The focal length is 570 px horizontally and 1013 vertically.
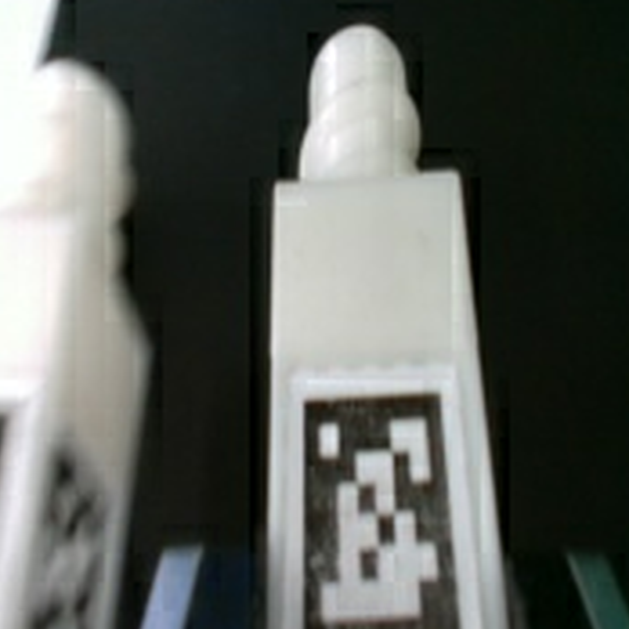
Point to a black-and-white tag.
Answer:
[374, 395]

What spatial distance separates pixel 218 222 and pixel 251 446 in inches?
1.34

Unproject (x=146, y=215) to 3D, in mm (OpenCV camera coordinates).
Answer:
(-40, -13, 138)

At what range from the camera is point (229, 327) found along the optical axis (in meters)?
0.127

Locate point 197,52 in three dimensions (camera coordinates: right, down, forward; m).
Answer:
(-0.031, -0.039, 0.153)

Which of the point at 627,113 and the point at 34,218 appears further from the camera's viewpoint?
the point at 627,113

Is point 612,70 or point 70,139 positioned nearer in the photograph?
point 70,139

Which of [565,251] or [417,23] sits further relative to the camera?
[417,23]

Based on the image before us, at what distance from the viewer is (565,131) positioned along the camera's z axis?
0.134 meters

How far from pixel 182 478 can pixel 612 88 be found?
11.3 cm

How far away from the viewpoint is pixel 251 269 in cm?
13.1

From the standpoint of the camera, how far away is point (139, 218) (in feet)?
0.453

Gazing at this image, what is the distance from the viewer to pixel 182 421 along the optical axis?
0.121m

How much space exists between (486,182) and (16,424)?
99 mm

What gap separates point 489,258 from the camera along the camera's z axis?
12.5cm

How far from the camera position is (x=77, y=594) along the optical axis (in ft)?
0.326

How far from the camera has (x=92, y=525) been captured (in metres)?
0.104
